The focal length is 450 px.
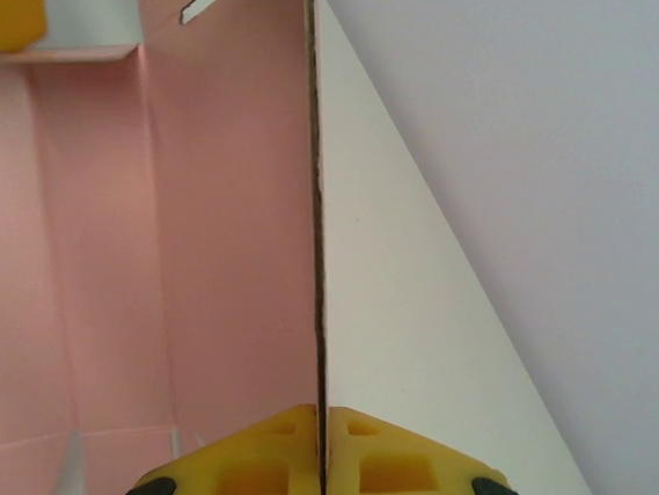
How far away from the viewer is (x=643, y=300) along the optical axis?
494 millimetres

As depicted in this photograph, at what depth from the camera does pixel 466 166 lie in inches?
22.51

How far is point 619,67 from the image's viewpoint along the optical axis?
0.449 m

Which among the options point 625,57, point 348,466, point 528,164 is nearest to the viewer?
point 348,466

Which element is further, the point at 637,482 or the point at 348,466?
the point at 637,482

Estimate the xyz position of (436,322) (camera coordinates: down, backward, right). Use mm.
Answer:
(77, -465, 109)

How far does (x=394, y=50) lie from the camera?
58.6 cm

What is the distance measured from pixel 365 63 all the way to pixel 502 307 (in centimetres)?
36.8

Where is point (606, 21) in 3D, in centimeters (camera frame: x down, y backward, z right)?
(-22.0, -44.5, 26.9)

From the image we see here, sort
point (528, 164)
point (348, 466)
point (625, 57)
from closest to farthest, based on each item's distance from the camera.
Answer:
1. point (348, 466)
2. point (625, 57)
3. point (528, 164)

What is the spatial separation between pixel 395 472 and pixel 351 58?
572 millimetres

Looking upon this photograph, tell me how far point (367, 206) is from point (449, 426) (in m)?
0.223

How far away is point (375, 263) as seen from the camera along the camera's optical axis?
436 mm

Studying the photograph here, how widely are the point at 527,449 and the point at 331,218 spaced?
0.330 metres

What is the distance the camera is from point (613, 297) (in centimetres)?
51.1

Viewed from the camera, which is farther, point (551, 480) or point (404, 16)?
point (404, 16)

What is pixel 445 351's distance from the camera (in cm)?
45.6

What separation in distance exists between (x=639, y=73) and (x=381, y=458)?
20.15 inches

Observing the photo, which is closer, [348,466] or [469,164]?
[348,466]

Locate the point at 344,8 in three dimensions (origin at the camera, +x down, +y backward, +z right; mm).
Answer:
(-321, -610, 20)

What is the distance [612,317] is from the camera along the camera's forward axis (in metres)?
0.518

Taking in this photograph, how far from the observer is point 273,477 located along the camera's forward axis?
0.070 metres

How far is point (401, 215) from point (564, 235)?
0.194 metres
